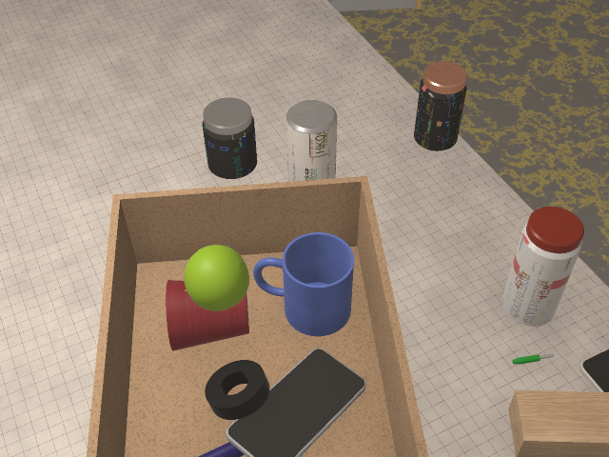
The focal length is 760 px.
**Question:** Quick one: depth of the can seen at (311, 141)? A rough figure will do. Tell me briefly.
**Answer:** 97 centimeters or so.

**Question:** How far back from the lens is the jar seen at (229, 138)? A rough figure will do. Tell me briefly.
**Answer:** Somewhere near 102 centimeters.

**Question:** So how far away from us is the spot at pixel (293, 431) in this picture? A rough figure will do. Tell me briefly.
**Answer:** 79 centimeters from the camera.

